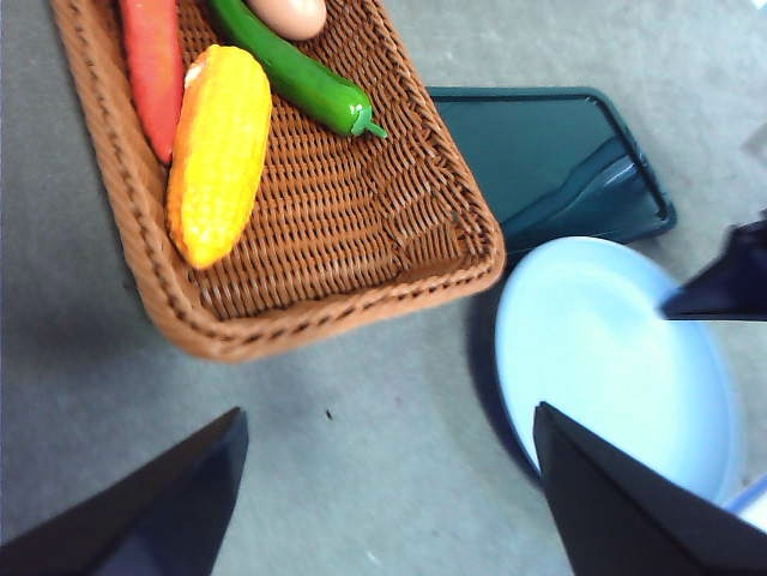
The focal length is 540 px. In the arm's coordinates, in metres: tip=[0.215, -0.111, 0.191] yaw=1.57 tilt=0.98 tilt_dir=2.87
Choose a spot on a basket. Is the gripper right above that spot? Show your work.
Basket: pixel (360, 228)
Spot straight below the gripper: (263, 535)
Gap right in the picture ≈ 0.035 m
Gap up in the picture ≈ 0.179 m
Picture right, in the arm's axes = (cos(yaw), sin(yaw)) = (cos(1.57), sin(1.57)) = (0.001, 1.000)
Picture up, in the arm's axes = (-sin(yaw), cos(yaw)) = (-1.000, 0.001)
Move = gap right · picture right + gap up · picture up = 0.035 · (0.001, 1.000) + 0.179 · (-1.000, 0.001) = (-0.179, 0.035) m
New position = tip + move = (0.215, -0.111) + (-0.179, 0.035) = (0.036, -0.076) m
Distance to move = √((-0.179)² + 0.035²) = 0.182 m
Lined up (within 0.02 m)? 0.182 ≥ 0.02, so no
